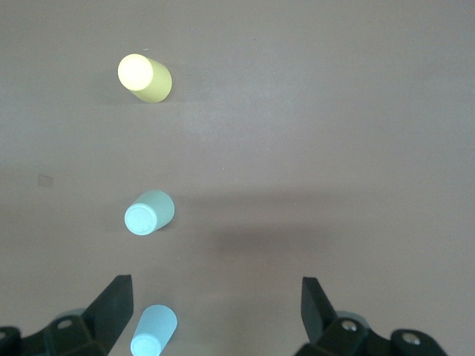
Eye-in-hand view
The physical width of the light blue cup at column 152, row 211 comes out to 6.5 cm.
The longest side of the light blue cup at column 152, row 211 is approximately 9.6 cm.
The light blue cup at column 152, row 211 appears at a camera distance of 48.2 cm.
